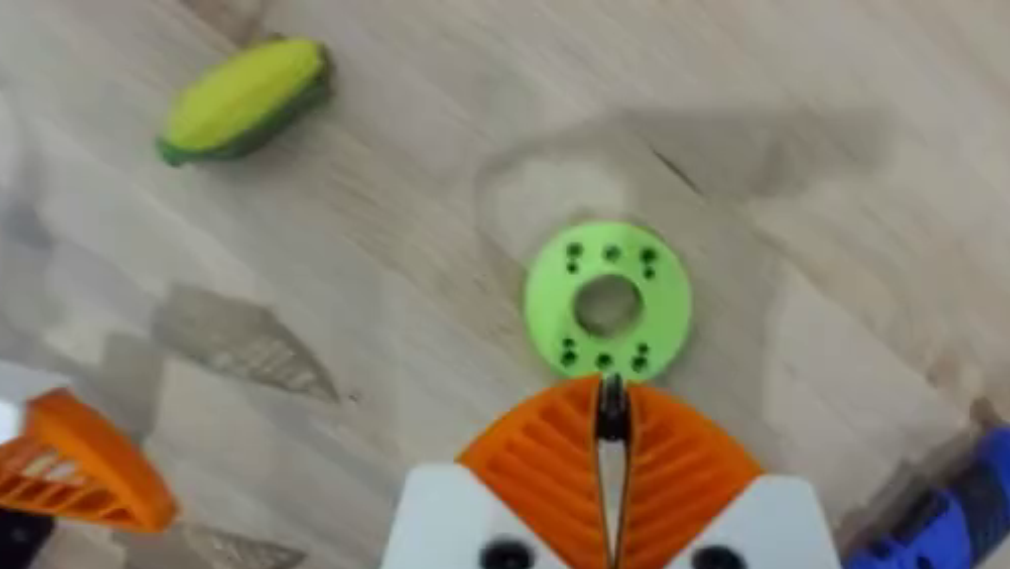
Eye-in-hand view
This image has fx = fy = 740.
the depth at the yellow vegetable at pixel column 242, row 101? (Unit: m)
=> 0.337 metres or so.
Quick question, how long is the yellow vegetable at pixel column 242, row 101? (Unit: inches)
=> It's about 3.7 inches long.
